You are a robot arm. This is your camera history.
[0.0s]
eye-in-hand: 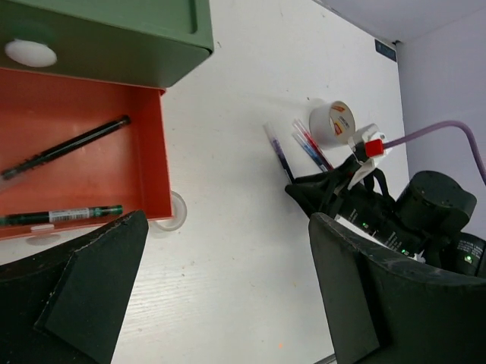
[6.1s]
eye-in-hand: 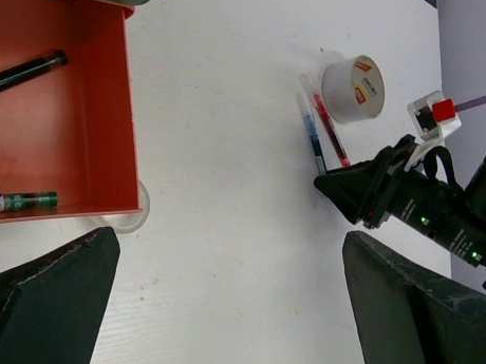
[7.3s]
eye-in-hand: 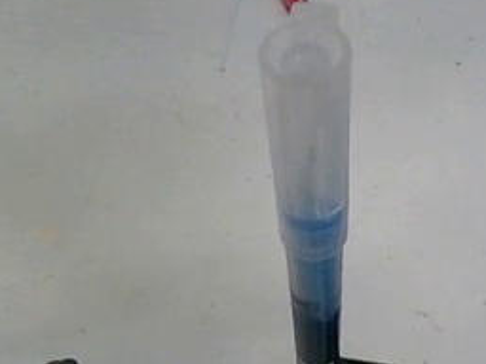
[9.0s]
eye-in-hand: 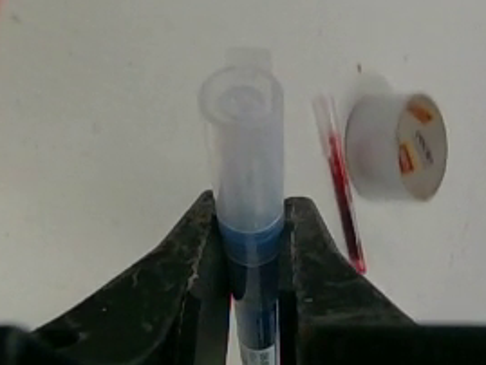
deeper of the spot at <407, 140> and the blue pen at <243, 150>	the spot at <407, 140>
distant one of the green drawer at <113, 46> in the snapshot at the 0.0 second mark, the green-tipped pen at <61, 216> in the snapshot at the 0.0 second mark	the green-tipped pen
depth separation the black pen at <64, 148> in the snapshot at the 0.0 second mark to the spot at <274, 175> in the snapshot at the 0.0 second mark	25.2 centimetres
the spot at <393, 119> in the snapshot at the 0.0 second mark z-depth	76.7 centimetres
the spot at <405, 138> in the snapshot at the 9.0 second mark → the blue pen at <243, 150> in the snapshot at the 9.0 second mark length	50.4 centimetres
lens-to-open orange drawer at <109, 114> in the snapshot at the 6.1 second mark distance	23.6 centimetres
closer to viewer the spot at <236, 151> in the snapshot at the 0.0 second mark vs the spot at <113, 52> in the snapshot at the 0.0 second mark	the spot at <113, 52> in the snapshot at the 0.0 second mark
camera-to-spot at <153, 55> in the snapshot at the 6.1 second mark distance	38.7 centimetres
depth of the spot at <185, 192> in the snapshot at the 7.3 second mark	33.5 centimetres
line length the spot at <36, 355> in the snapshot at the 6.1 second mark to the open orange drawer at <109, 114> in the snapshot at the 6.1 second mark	16.6 centimetres
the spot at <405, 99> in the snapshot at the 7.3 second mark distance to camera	45.0 centimetres
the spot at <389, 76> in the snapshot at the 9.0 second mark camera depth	58.8 centimetres
